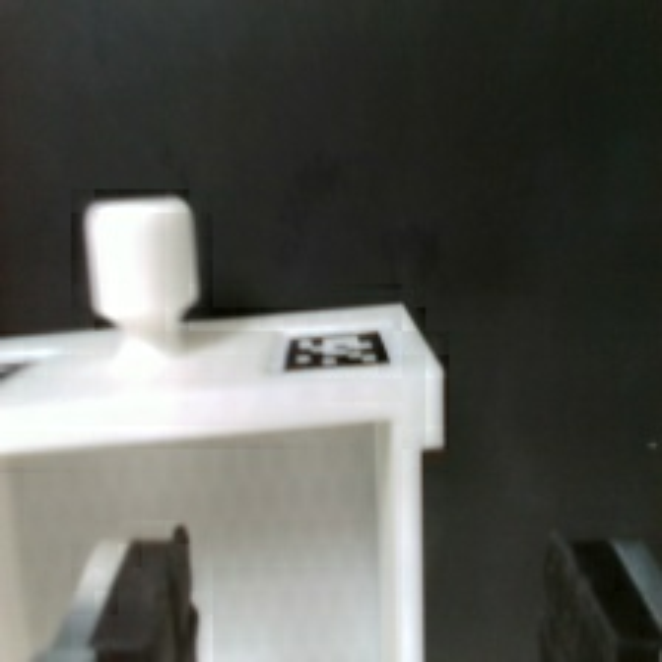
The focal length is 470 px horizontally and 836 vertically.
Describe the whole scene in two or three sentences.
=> A white, open drawer-like box with a rounded knob on its front edge sits against a dark, plain surface. Black-and-white square markers are attached near the knob, one of them only partly in view. Two dark gripper fingers show at the bottom of the picture.
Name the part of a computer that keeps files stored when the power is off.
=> The storage drive
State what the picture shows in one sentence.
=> It is a close view from a robot gripper of a white drawer-like box with a knob and printed markers, on a dark background.
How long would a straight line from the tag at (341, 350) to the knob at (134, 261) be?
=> 1.6 inches
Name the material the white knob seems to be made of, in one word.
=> Plastic
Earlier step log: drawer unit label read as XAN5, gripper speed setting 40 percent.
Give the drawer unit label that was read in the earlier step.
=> The drawer unit label was read as XAN5.
